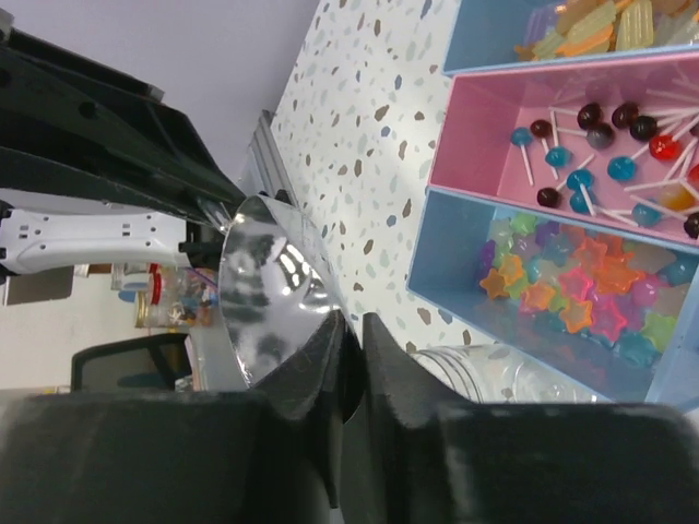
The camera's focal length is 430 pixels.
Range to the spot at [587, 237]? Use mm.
About 260 mm

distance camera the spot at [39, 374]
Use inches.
About 82.5 in

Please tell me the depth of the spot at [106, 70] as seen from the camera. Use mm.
About 227 mm

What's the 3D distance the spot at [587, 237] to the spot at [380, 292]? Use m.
About 0.226 m

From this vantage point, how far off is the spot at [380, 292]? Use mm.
About 449 mm

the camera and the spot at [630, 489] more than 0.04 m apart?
No

